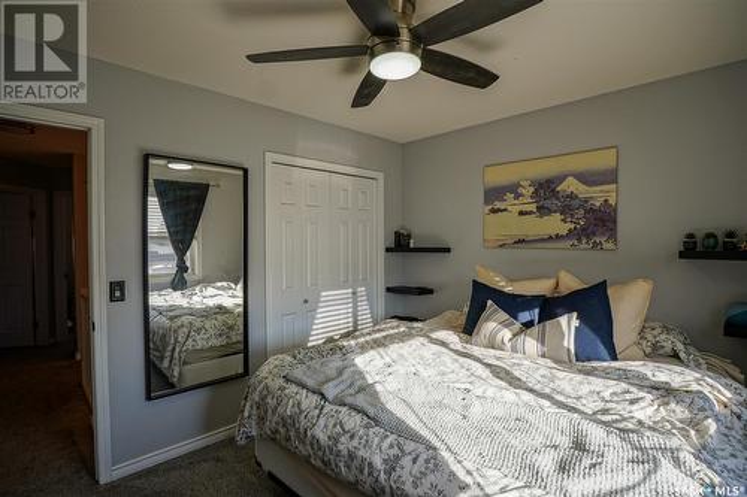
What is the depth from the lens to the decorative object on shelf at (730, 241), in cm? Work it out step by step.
Edges: (730, 228), (730, 251)
Real size across the view: about 12.8 cm
Size in the image = 251 - 228 = 23 px
Focal length: about 390 px
Depth = focal length * real size / size in the image = 390 * 12.8 / 23 = 217.0 cm
